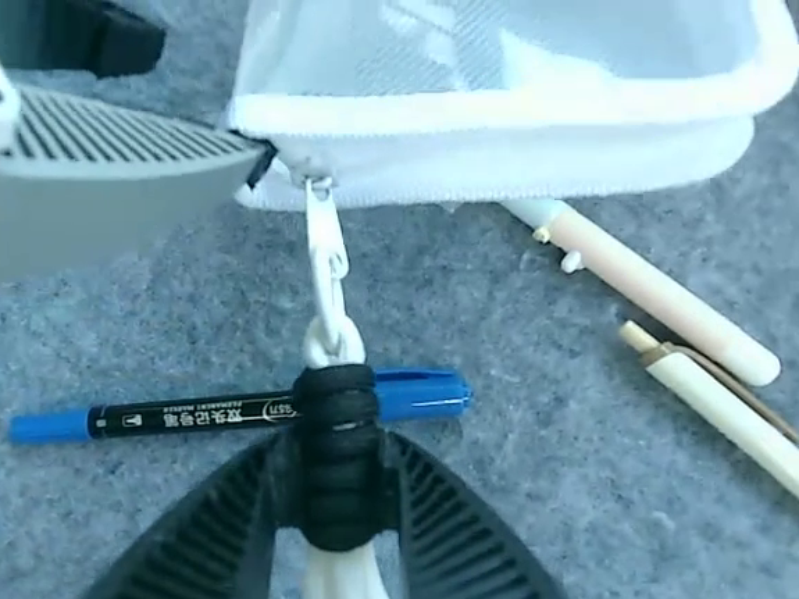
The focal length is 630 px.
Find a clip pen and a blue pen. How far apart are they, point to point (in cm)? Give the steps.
Clip pen: pixel (741, 417), depth ≈ 17.8 cm
Blue pen: pixel (412, 392), depth ≈ 18.2 cm
Gap in the image plane ≈ 9.3 cm
Depth gap = 18.2 − 17.8 = 0.4 cm
Straight-line distance = √(gap in the image plane² + depth gap²) = √(9.3² + 0.4²) = 9.3 cm
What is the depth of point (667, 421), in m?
0.187
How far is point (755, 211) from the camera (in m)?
0.198
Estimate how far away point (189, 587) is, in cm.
8.6
